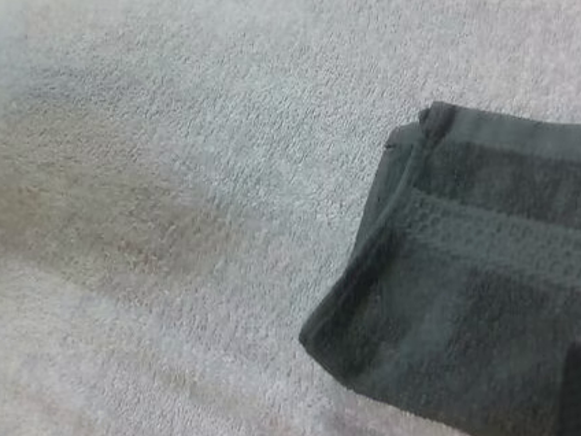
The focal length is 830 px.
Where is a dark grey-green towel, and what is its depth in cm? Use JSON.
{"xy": [496, 255], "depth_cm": 39.5}
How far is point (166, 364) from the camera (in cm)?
47.6
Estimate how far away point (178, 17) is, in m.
0.583
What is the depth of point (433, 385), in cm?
38.2
